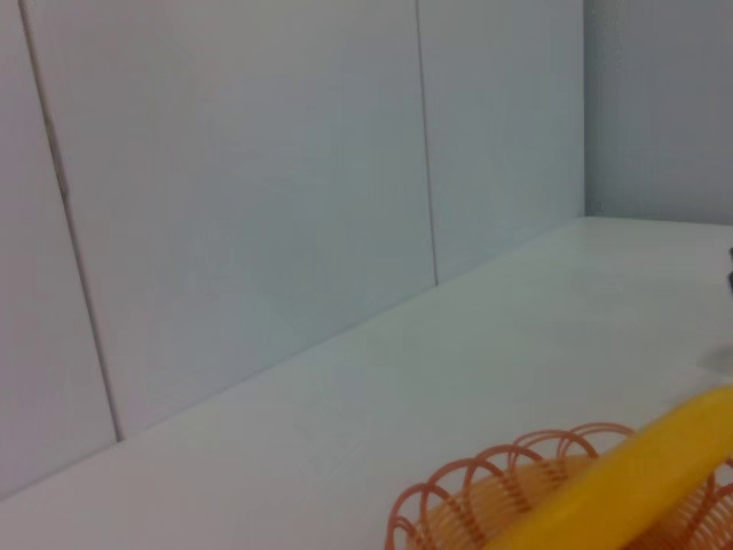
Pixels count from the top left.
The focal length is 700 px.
the spot at (608, 64) further than 2000mm from cam
Answer in JSON. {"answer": false}
From this vantage point, how far off is the spot at (678, 307) in millimeters? Answer in JSON. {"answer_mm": 655}
Who is nearer to the camera, the spot at (710, 472) or the spot at (615, 83)? Answer in JSON. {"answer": "spot at (710, 472)"}
Camera-to-spot at (167, 133) range in millimeters? Answer in JSON. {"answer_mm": 513}
What is the depth value of the spot at (473, 93) in millimeters? Answer in JSON. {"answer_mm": 793}
